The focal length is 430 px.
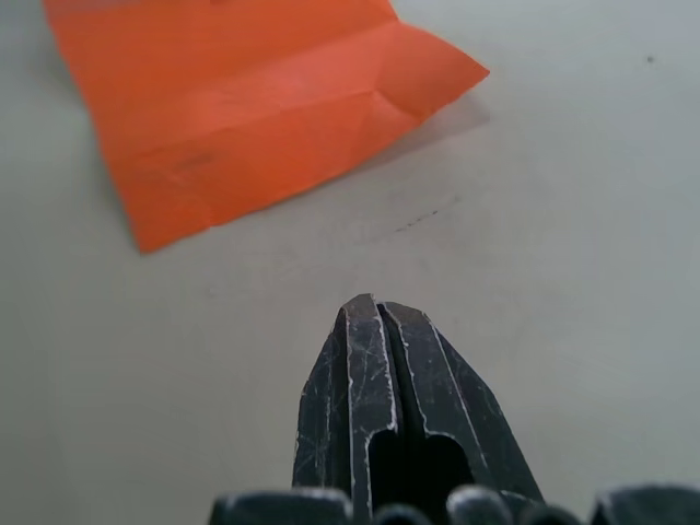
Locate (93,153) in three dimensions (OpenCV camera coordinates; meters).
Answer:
(-0.106, -0.044, 0.175)

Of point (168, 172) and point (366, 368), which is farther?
point (168, 172)

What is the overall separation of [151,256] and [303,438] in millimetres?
118

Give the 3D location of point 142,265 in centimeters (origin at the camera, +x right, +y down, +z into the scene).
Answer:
(-7.6, 0.2, 15.5)

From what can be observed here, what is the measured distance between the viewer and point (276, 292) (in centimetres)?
15.3

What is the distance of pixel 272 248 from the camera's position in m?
0.161

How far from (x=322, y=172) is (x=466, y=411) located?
0.424ft

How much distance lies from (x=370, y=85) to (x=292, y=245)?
0.285 ft

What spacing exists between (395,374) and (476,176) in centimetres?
13.3

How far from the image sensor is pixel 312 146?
0.180 metres

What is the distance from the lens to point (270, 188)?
0.553 ft

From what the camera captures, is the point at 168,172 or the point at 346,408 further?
the point at 168,172

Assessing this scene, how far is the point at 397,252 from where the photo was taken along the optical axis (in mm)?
162

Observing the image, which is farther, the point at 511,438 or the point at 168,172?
the point at 168,172

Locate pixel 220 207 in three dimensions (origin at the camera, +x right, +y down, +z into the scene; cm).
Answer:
(-5.0, -2.0, 16.4)

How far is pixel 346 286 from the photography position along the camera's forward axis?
15.4cm

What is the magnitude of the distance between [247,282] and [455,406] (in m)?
0.106

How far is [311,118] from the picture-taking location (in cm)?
18.6

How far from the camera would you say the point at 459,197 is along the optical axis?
6.89 inches

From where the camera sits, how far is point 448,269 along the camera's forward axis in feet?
0.522
